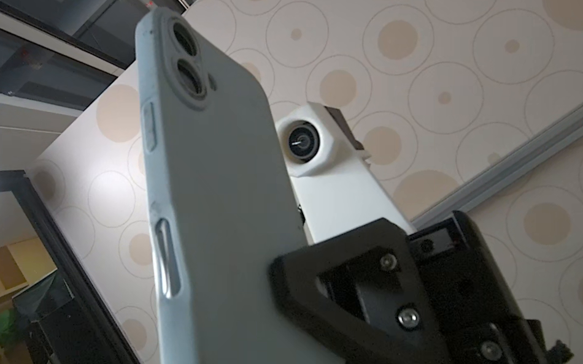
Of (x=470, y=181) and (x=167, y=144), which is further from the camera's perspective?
(x=470, y=181)

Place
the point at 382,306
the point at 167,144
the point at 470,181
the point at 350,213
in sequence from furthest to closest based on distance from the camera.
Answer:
1. the point at 470,181
2. the point at 350,213
3. the point at 382,306
4. the point at 167,144

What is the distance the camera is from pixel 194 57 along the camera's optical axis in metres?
0.15

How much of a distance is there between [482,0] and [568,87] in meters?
0.17

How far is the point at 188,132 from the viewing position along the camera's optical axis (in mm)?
133

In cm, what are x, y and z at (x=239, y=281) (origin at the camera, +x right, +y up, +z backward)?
(-1.6, -2.7, -12.1)

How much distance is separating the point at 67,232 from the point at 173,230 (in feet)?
2.50

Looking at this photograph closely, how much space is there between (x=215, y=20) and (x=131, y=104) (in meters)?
0.21

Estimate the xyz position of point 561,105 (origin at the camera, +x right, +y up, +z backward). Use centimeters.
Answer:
(37.7, 10.7, -70.2)

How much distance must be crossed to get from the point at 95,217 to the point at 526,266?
2.354 feet

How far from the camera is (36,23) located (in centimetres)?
194.4

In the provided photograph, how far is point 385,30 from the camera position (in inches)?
27.77

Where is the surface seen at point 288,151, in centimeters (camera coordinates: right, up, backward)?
(-0.4, 1.7, -23.9)

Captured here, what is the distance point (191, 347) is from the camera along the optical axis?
96 mm

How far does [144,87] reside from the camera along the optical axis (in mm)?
133

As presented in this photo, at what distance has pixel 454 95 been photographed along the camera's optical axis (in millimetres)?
707

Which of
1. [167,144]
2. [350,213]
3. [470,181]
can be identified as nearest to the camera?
[167,144]

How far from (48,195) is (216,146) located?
0.76 metres

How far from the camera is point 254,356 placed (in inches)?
4.49

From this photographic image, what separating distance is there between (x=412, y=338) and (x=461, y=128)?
0.59 m

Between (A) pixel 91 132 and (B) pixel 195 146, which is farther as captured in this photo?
(A) pixel 91 132

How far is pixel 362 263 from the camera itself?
0.613 ft

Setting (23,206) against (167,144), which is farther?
(23,206)
